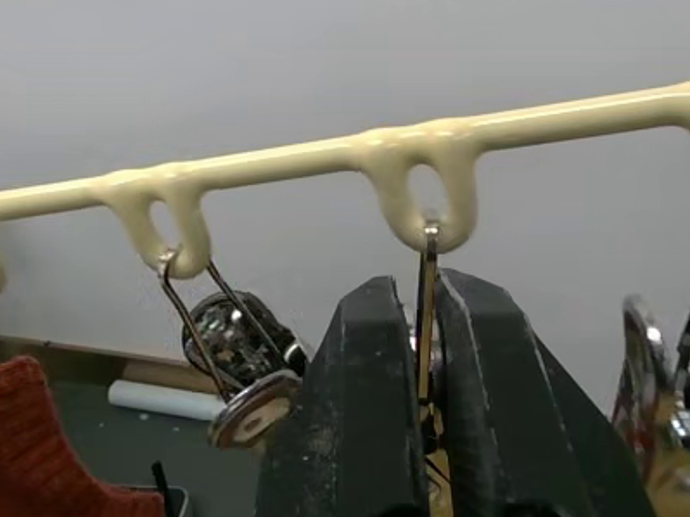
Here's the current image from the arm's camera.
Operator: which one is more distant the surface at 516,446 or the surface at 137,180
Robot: The surface at 137,180.
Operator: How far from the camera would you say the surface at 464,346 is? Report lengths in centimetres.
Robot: 8.0 centimeters.
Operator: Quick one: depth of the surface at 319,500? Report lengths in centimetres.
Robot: 6.2 centimeters.
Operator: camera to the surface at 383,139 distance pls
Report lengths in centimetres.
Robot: 10.0 centimeters.
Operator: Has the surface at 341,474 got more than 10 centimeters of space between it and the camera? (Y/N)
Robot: N.
